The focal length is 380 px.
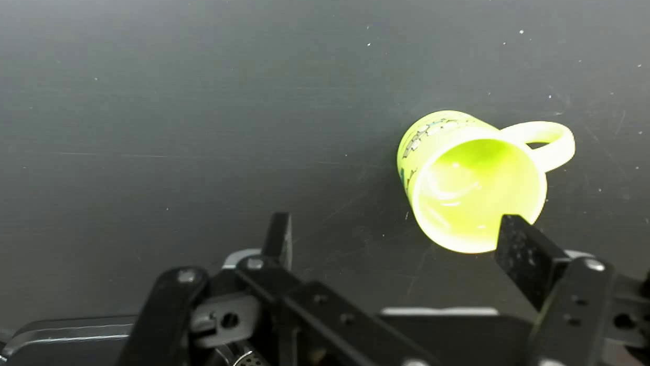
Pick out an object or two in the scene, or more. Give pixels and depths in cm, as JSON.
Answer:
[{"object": "cup", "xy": [478, 177], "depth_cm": 32.4}]

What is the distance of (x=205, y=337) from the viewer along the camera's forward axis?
11.1 cm

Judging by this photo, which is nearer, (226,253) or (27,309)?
(226,253)

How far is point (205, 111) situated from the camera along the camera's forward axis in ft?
1.116

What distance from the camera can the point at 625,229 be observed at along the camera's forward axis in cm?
36.4

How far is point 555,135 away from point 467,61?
8.9cm

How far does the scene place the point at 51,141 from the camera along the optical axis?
1.166 ft

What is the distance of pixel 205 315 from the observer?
10.7 cm

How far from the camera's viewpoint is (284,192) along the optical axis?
0.364 m

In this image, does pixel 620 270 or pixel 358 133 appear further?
pixel 620 270

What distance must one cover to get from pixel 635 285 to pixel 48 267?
0.485 metres

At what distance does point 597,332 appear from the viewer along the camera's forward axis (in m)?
0.081

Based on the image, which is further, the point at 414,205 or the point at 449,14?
the point at 449,14

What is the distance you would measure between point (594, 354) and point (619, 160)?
1.125 feet

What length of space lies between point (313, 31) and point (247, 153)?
12.0 cm

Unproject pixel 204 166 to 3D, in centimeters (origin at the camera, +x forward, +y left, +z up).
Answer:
(35.8, 11.2, 1.6)

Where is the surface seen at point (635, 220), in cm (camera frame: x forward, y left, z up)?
(36.0, -29.0, -3.5)

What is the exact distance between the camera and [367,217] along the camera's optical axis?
370 mm
